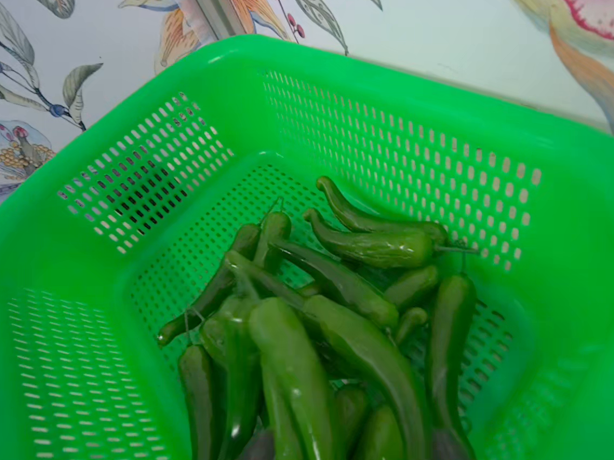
**Is the green basket at pixel <94, 254> to your left, gripper-wise? Return a boolean.**
True

**I need the approach-axis distance from the fingertips to the curved pepper at pixel <358, 220>. (Unit: centimetres)**
The curved pepper at pixel <358, 220> is 15.8cm ahead.

**In gripper-forward terms, how far away is the green basket at pixel <94, 254> from the tips, in centimetres?**
20.9cm from the fingertips.

**How far do the fingertips need to slide left or right to match up with the curved pepper at pixel <358, 220>, in centimetres?**
Estimate: 0.3cm right.

